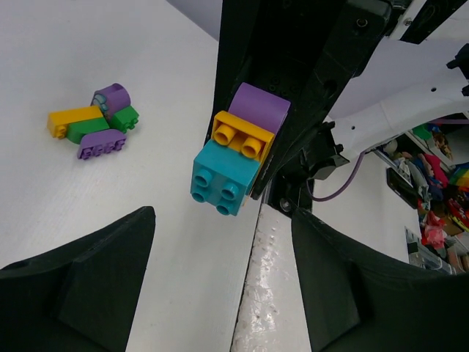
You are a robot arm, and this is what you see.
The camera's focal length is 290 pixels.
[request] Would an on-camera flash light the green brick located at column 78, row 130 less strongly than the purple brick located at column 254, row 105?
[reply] yes
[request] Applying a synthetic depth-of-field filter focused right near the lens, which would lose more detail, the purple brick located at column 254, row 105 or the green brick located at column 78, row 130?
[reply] the green brick
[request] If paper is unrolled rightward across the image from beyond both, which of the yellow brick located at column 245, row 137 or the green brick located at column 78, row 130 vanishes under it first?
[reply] the green brick
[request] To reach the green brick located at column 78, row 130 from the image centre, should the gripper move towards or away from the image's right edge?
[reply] away from
